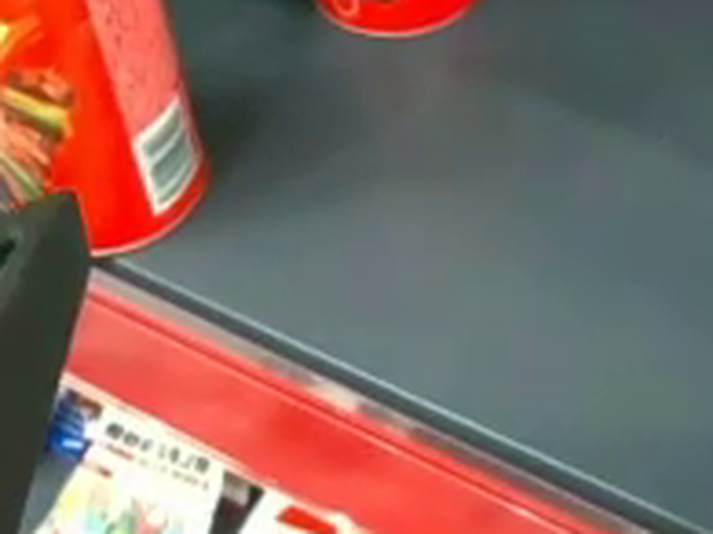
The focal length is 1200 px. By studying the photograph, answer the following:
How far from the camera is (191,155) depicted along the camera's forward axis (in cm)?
39.3

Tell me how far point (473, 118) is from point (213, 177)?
0.09m

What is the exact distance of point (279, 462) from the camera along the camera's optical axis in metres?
0.38

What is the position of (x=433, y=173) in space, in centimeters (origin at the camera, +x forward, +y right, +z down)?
(41.2, 2.6, -3.1)

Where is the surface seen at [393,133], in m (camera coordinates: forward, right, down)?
(0.427, 0.013, -0.047)

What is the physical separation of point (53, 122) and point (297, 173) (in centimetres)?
9.8

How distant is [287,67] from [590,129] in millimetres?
117

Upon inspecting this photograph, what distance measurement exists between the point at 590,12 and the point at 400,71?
0.257 ft

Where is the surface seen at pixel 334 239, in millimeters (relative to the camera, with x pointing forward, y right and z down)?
(397, -7, -9)

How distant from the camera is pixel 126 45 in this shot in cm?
34.0

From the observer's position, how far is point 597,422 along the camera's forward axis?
0.34 metres

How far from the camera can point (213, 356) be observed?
37.5 centimetres

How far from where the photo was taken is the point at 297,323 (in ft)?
1.24

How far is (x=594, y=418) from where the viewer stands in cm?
34.2

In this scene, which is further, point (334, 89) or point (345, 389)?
point (334, 89)

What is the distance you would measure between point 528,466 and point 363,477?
52mm

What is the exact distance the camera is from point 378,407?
35.3cm

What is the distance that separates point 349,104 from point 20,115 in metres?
0.13

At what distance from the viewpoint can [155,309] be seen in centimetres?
38.6
